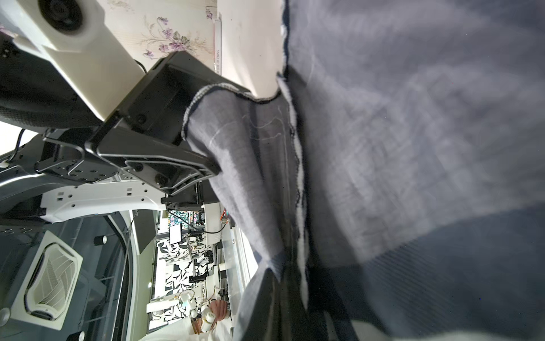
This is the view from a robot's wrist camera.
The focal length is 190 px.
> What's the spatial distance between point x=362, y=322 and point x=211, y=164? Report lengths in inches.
It comes to 4.3 inches.
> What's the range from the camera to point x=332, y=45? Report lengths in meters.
Point x=332, y=45 sits about 0.060 meters away.
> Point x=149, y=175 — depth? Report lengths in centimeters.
Approximately 15.2 centimeters.
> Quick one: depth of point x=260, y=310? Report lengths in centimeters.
It's roughly 6.6 centimeters from the lens.
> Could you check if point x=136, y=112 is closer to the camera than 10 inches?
yes
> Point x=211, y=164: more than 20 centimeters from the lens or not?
no
